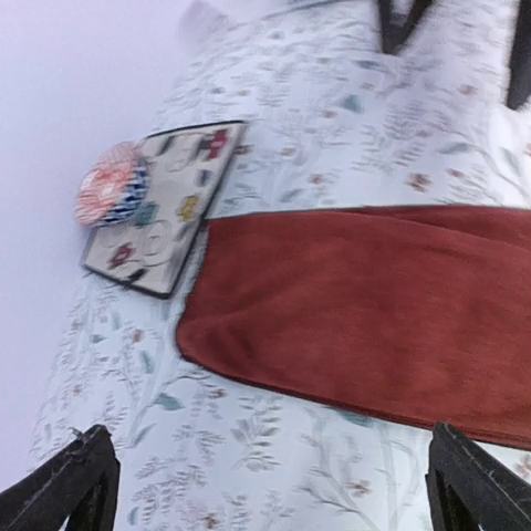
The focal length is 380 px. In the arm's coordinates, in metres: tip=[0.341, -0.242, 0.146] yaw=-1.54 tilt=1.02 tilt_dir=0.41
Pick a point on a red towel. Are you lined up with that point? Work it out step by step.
Red towel: pixel (469, 318)
Going straight down, the gripper lands at: (398, 437)
Gap right in the image ≈ 0.054 m
Gap up in the image ≈ 0.064 m
Image right, in the arm's axes = (cos(yaw), sin(yaw)) = (cos(-1.54), sin(-1.54)) = (0.031, -1.000)
Image up, in the arm's axes = (-sin(yaw), cos(yaw)) = (1.000, 0.031)
Move = gap right × image right + gap up × image up = 0.054 × (0.031, -1.000) + 0.064 × (1.000, 0.031) = (0.066, -0.052) m
Target = tip + move = (0.341, -0.242) + (0.066, -0.052) = (0.407, -0.294) m
Length of the move = √(0.066² + (-0.052)²) = 0.084 m
Lined up (within 0.02 m)? 0.084 ≥ 0.02, so no
